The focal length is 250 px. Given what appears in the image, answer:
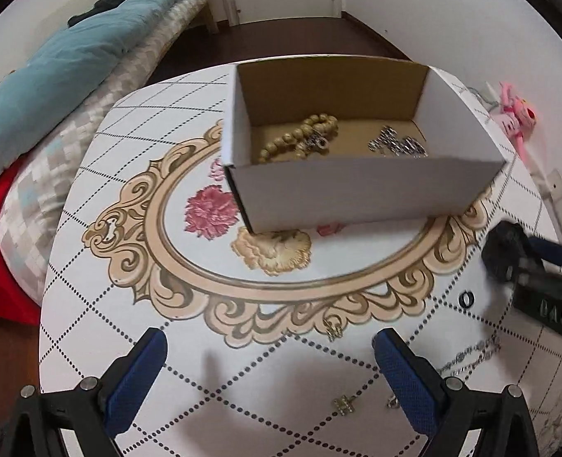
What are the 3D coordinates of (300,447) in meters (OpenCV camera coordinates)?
(0.014, 0.128, 0.108)

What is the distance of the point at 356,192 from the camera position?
140mm

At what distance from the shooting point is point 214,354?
0.454ft

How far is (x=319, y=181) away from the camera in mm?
128

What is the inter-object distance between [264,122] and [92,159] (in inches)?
8.48

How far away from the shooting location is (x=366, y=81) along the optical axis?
18.5 cm

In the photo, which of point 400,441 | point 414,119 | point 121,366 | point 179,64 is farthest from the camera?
point 179,64

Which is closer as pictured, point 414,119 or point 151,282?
point 151,282

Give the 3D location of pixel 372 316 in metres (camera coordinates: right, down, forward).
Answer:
(0.057, 0.053, 0.144)

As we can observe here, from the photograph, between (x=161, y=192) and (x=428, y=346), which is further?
(x=161, y=192)

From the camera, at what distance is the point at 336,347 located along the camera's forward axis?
0.448ft

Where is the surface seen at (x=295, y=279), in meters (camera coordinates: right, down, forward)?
(0.009, 0.032, 0.158)

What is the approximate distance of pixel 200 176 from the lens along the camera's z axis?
0.671 ft

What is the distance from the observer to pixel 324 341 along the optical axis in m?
0.139

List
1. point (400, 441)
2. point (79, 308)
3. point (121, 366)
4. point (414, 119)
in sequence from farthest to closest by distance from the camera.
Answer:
point (414, 119)
point (79, 308)
point (400, 441)
point (121, 366)

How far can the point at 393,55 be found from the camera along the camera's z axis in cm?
113.1

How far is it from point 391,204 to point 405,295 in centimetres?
6.0

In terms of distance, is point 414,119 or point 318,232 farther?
point 414,119

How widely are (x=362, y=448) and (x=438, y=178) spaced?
0.169 m

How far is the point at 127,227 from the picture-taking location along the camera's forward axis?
187mm

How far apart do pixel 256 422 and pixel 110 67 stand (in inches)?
22.91

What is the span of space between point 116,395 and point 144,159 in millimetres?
227

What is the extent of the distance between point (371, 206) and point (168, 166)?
0.582ft
